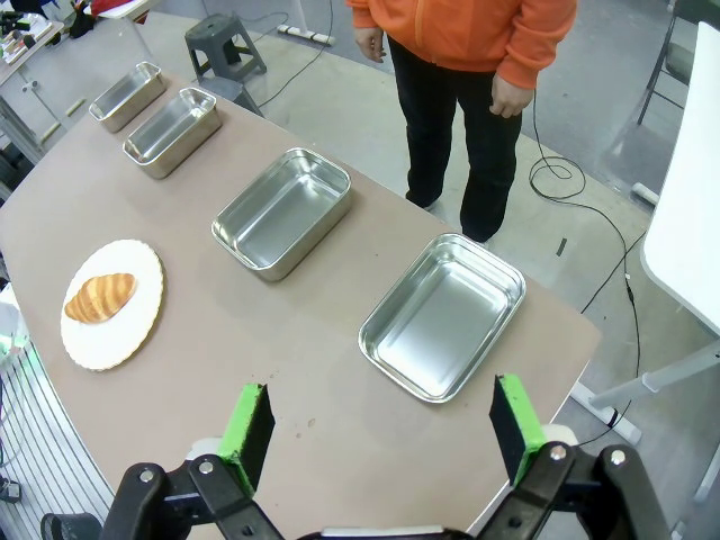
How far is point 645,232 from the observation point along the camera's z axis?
1.44 m

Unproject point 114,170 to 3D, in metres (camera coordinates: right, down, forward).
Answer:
(-0.506, -0.222, 0.710)

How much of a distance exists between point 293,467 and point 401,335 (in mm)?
206

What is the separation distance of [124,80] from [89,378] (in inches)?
28.09

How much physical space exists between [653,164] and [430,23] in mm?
1604

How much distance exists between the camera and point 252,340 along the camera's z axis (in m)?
0.52

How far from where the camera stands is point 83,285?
1.826ft

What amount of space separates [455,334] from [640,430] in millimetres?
1160

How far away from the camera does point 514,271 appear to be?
0.45 meters

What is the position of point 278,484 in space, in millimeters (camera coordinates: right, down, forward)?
(-97, 243, 431)

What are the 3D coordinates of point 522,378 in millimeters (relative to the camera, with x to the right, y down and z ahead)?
(192, 119, 448)

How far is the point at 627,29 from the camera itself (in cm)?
209.4

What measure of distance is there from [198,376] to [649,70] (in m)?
2.89

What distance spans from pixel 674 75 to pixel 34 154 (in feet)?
9.48

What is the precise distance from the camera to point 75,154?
768 mm

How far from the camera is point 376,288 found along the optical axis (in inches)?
20.56

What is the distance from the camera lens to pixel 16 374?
0.66m

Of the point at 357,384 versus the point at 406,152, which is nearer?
the point at 357,384

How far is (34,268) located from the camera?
639mm

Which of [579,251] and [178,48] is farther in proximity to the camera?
[178,48]

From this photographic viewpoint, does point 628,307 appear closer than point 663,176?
Yes

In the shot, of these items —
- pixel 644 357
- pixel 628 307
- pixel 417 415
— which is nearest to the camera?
pixel 417 415

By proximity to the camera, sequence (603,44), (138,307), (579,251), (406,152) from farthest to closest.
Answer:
(603,44) → (406,152) → (579,251) → (138,307)
